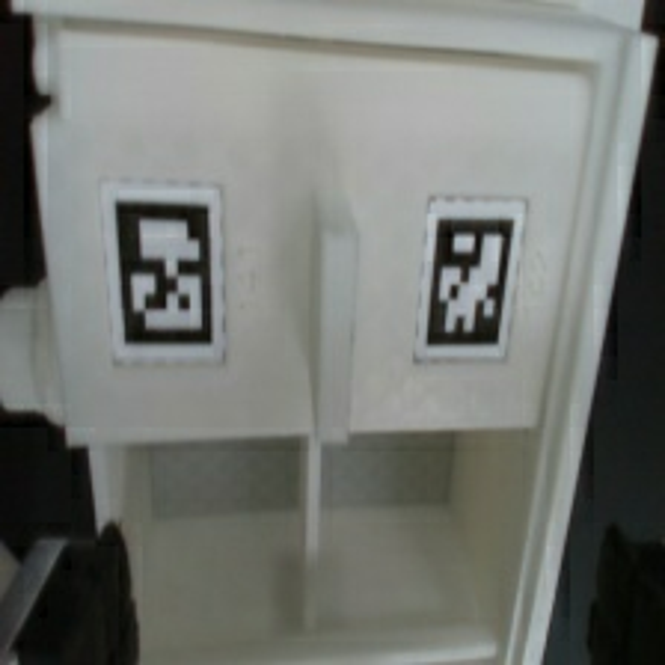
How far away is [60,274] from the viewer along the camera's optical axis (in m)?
0.106

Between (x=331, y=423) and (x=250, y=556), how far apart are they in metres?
0.089

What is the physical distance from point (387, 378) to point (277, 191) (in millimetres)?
41

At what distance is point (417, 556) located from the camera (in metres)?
0.187

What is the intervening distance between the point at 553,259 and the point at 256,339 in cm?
7.8

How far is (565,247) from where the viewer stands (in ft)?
0.404

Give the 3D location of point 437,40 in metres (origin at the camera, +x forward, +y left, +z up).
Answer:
(0.102, -0.022, 0.035)

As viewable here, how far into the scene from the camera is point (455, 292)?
122 millimetres

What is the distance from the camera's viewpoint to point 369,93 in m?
0.106

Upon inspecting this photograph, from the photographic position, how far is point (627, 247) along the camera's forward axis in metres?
0.191

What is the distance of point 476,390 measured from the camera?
13.0 cm

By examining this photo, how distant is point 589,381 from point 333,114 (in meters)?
0.083

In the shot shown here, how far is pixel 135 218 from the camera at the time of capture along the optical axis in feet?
0.346

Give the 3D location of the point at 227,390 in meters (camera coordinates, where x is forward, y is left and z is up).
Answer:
(0.119, 0.028, -0.009)

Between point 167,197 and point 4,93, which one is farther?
point 4,93

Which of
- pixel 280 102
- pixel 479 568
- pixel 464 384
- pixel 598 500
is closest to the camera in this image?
pixel 280 102

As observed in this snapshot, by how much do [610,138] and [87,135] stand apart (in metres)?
0.121

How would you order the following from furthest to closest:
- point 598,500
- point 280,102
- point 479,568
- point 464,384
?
point 598,500 → point 479,568 → point 464,384 → point 280,102

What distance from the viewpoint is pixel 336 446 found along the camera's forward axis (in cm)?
19.6

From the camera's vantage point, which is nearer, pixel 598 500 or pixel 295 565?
pixel 295 565

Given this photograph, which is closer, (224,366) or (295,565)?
(224,366)

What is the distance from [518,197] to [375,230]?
0.036 m

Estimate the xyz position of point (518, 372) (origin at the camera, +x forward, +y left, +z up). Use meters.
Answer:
(0.131, -0.050, -0.007)
